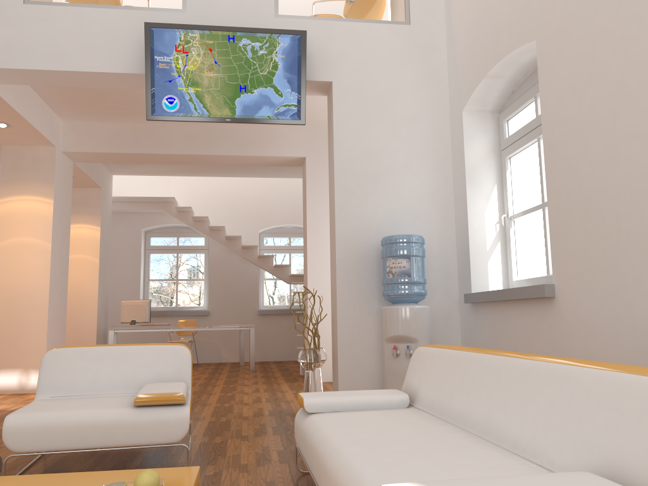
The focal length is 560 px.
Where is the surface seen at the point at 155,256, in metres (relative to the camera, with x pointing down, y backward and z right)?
(0.32, -13.07, -3.93)

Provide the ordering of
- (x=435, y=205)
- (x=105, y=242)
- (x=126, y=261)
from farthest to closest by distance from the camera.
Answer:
(x=126, y=261) > (x=105, y=242) > (x=435, y=205)

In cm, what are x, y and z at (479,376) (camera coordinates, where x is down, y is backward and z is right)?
(53, -222, 62)

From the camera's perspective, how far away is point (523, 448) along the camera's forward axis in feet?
5.78

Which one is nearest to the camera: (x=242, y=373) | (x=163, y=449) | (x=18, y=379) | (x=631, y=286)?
(x=631, y=286)

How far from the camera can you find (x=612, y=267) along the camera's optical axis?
2944mm

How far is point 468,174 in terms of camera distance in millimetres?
4937

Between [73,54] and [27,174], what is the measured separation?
102 inches

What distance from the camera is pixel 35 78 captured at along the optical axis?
16.6 feet

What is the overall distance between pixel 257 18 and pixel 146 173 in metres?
5.37

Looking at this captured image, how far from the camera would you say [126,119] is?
7207mm

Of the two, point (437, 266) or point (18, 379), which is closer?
point (437, 266)

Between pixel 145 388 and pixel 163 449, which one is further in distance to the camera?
pixel 163 449

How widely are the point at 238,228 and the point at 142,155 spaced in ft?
13.2

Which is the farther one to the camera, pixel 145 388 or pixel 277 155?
pixel 277 155

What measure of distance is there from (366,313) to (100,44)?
3.35 meters

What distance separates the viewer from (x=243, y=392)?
6312 mm

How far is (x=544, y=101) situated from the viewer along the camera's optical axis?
11.9ft

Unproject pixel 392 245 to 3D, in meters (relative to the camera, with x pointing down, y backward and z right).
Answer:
(0.02, -4.68, 0.57)

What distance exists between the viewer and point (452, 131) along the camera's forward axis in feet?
17.3

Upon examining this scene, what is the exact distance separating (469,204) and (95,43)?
358 centimetres

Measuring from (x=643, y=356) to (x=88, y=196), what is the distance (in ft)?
27.9

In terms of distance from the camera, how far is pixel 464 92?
16.3 feet
